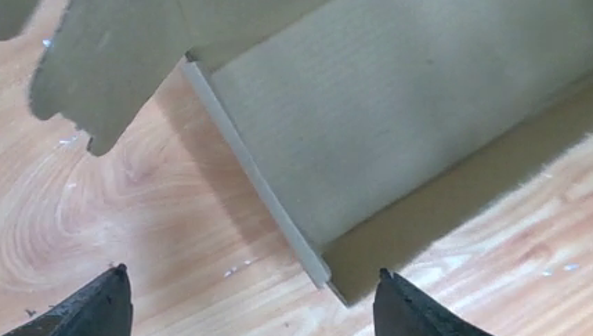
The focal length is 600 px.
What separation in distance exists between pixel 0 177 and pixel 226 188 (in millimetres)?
92

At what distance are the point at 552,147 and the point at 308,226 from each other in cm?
10.1

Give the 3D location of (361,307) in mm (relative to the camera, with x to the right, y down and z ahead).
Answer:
(28, 62, 262)

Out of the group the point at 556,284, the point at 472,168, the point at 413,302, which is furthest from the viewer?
the point at 556,284

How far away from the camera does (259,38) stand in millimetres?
248

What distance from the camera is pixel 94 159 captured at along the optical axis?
242 mm

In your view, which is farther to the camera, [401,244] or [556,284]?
[556,284]

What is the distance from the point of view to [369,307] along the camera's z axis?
0.862ft

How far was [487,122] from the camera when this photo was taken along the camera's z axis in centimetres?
26.9

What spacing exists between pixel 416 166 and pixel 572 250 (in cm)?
8.4

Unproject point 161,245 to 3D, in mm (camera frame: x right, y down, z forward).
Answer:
(-57, 33, 247)

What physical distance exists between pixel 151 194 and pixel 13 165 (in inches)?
2.24

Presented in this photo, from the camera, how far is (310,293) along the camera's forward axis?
0.848ft

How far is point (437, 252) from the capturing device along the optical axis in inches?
10.53

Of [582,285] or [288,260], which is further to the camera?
[582,285]

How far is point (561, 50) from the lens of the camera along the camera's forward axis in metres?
0.273

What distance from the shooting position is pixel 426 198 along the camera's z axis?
0.253m

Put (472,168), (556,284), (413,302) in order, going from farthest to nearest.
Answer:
(556,284), (472,168), (413,302)

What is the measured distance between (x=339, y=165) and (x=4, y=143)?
13.9 cm

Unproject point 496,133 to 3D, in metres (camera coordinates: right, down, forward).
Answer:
(0.087, -0.015, 0.269)

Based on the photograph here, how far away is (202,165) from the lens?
24.9 cm

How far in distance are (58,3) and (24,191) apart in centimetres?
7.7

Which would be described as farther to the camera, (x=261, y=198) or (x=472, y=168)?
(x=472, y=168)
